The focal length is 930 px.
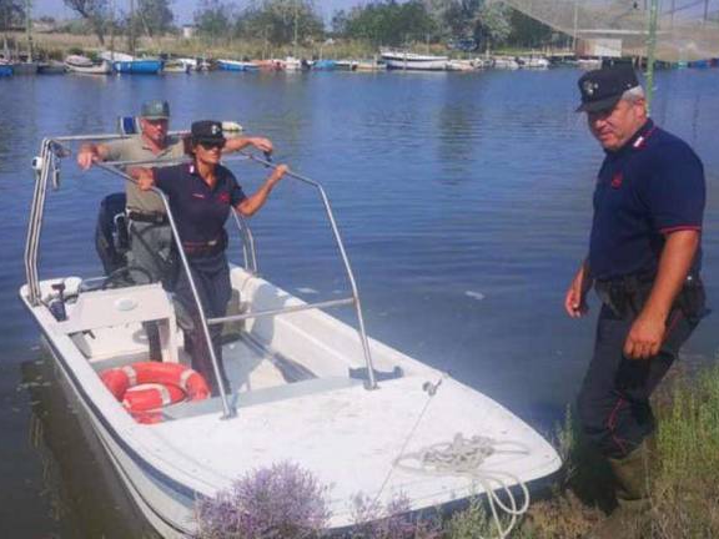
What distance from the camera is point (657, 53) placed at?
12.9m

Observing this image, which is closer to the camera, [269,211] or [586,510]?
[586,510]

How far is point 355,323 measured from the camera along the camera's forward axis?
9.32m

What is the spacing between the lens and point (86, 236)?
523 inches

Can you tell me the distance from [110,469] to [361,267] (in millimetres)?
5589

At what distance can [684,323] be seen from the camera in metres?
3.88

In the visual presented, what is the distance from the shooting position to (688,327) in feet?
12.8

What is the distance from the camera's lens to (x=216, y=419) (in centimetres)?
479

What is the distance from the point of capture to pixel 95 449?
21.2 ft

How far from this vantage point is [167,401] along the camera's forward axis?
5.82 meters

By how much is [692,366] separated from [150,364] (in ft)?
13.9

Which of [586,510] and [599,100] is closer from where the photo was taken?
[599,100]

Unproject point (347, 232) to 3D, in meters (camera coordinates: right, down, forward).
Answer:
(-0.17, -0.52, 13.31)

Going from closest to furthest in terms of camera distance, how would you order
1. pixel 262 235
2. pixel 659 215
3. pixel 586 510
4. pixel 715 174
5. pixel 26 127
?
pixel 659 215
pixel 586 510
pixel 262 235
pixel 715 174
pixel 26 127

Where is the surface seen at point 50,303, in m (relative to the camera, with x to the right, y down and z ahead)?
(-2.39, 0.27, 7.32)

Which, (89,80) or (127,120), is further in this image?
(89,80)

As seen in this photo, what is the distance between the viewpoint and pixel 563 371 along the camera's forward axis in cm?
770

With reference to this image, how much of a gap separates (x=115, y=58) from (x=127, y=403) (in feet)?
234

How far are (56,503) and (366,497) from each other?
262 centimetres

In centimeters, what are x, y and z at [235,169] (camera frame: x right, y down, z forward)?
(-247, -200, 1866)

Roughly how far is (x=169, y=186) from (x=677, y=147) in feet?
10.6

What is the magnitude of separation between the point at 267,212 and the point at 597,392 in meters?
11.1

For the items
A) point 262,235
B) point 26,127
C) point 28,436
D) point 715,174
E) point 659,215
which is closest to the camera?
point 659,215
